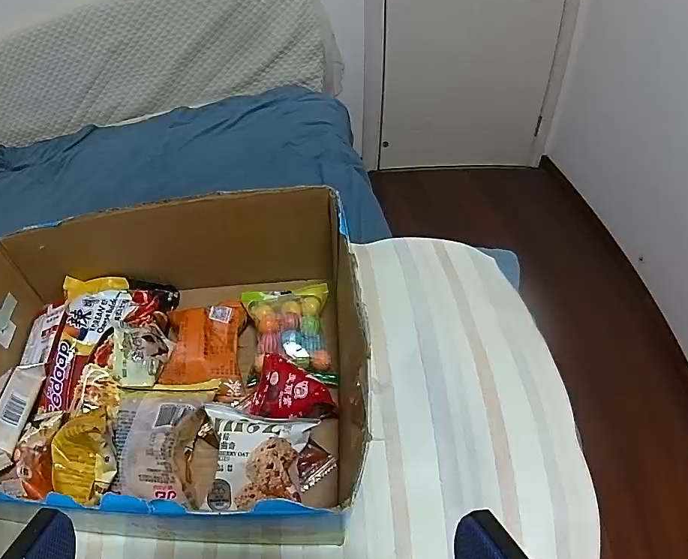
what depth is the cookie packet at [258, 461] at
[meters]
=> ~0.279 meters
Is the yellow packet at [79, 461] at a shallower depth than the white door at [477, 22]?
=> yes
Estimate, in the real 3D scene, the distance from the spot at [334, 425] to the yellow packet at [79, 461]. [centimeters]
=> ~19.6 centimeters
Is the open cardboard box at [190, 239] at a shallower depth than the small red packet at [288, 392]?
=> no
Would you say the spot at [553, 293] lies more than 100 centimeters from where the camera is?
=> yes
